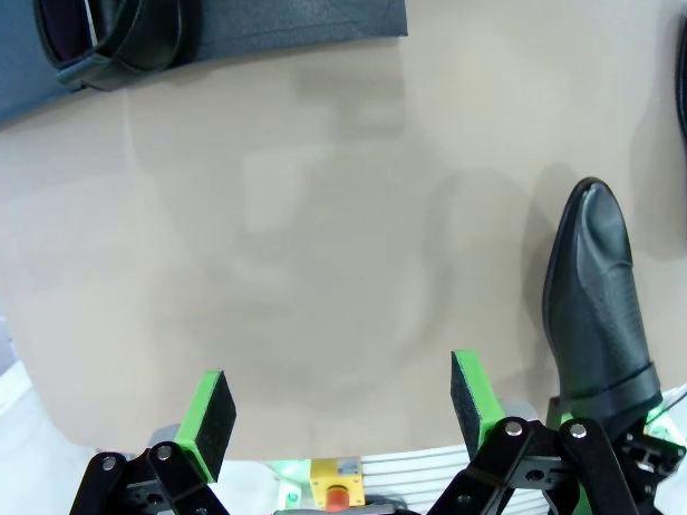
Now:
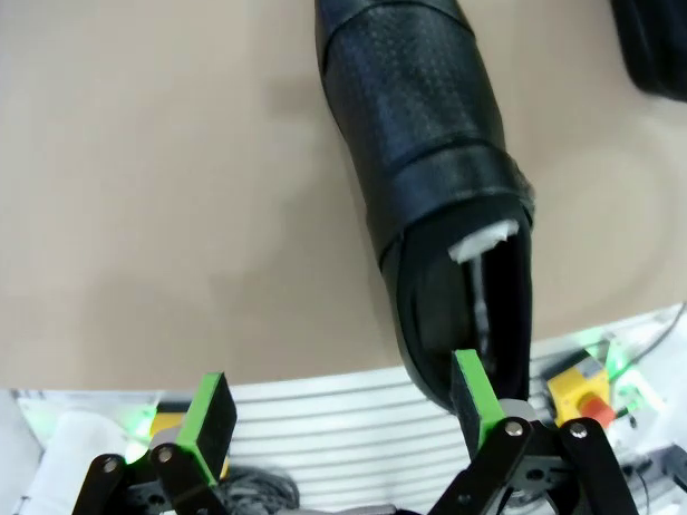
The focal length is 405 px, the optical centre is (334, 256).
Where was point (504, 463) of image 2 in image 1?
on the gripper
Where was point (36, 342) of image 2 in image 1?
[264, 430]
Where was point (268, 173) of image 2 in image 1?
[477, 328]
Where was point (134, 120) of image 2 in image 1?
[390, 292]
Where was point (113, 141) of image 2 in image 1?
[371, 304]
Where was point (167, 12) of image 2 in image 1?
[421, 217]
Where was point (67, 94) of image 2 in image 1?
[332, 265]
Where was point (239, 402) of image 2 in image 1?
[380, 450]
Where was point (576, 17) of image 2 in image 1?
[664, 211]
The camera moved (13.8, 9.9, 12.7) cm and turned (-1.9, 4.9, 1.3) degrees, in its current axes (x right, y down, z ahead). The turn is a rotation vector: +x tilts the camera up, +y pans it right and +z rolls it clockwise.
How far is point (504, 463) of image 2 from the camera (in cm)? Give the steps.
In image 1: it moves with the camera, so can't triangulate
Depth: about 7.8 cm
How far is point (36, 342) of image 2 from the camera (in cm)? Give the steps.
In image 1: (264, 430)
Lens distortion: too large to triangulate
Depth: about 25.5 cm
